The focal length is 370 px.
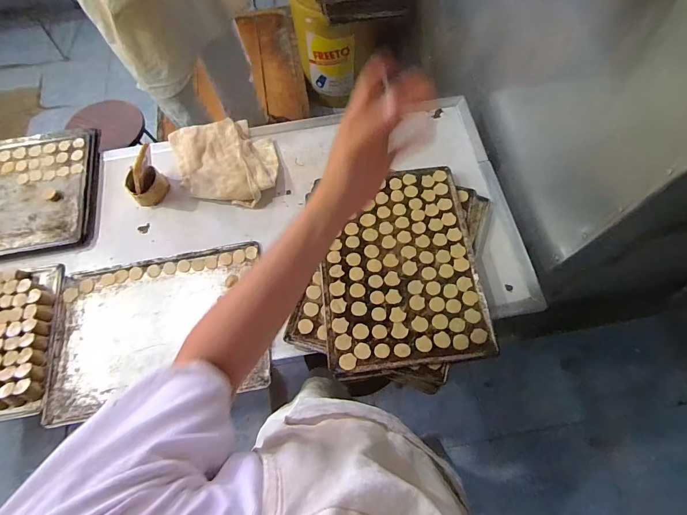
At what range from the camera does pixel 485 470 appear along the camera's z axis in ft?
4.647

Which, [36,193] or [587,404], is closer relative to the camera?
[36,193]

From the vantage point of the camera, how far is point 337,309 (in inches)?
30.05

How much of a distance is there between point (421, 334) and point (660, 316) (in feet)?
3.367

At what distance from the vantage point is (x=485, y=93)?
101.8 centimetres

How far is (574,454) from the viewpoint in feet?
4.568

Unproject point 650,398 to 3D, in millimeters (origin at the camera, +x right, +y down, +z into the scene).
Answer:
(1084, 498, 1292)

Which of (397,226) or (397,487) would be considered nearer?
(397,487)

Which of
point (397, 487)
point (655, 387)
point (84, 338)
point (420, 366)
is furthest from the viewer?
point (655, 387)

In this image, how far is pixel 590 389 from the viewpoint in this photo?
54.96 inches

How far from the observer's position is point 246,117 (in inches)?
62.06

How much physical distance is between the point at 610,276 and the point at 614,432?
0.596 m

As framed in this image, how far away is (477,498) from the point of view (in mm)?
1383

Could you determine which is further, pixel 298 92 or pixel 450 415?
pixel 298 92

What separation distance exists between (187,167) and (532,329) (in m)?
1.334

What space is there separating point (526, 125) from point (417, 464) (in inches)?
32.03

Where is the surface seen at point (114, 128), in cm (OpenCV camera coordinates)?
(-83.8, -47.3, 133.7)

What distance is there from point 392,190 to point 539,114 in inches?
14.88

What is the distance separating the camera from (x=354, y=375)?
71.2cm

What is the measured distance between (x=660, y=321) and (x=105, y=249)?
1.688 meters

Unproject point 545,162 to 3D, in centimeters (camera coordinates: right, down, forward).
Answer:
(47.1, -22.1, 85.3)

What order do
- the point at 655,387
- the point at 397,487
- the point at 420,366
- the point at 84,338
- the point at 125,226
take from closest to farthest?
the point at 397,487, the point at 420,366, the point at 84,338, the point at 125,226, the point at 655,387

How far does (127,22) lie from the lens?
0.921m
